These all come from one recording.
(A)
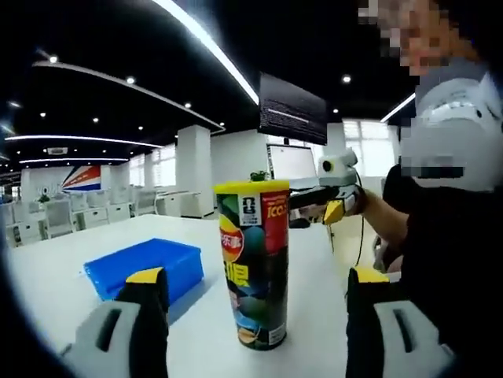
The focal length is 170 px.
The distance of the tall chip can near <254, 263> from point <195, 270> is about twenty-three centimetres.
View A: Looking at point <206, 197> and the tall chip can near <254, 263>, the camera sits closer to the tall chip can near <254, 263>.
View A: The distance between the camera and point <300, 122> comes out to eighty-six centimetres.
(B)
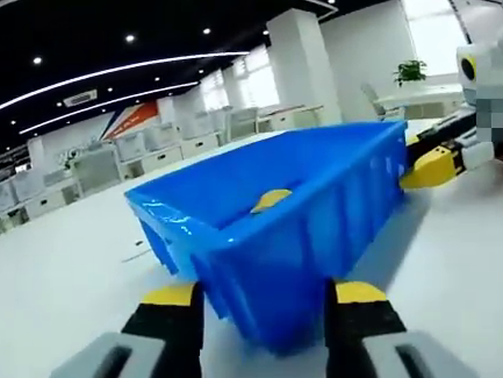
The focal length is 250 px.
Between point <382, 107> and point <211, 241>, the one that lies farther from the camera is point <382, 107>.
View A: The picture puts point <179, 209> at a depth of three hundred five centimetres.
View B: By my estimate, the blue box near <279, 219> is nine centimetres from the camera.
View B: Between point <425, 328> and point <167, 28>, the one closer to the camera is point <425, 328>.
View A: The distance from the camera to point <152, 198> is two hundred thirty-nine centimetres.
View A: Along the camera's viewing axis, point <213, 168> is four hundred ninety centimetres out.
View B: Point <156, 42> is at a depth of three hundred eighty-five centimetres.
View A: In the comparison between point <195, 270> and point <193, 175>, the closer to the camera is point <195, 270>.
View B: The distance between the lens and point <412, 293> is eleven centimetres.
